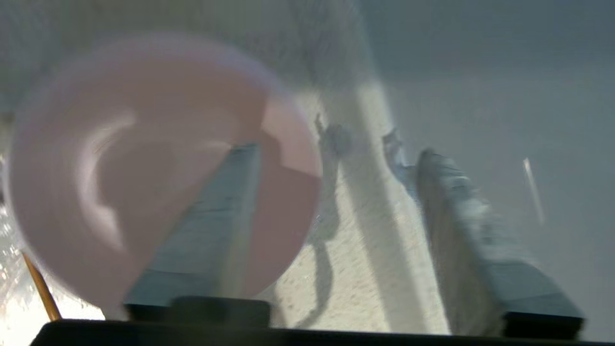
Calculate the distance from the spot at pixel (242,116) to the spot at pixel (234,128). Use centimeters.
=> 0.8 centimeters
Checking: how far is the spot at pixel (234,128) from my camera right now?
A. 16.7 centimeters
B. 30.0 centimeters
=> A.
Tell me the distance from the viewpoint to the spot at pixel (242,116).
A. 16.5 centimeters
B. 30.6 centimeters
C. 56.6 centimeters
=> A.
What's the depth of the spot at pixel (245,129) in this frame?
A. 16.8 centimeters
B. 8.2 centimeters
=> A.
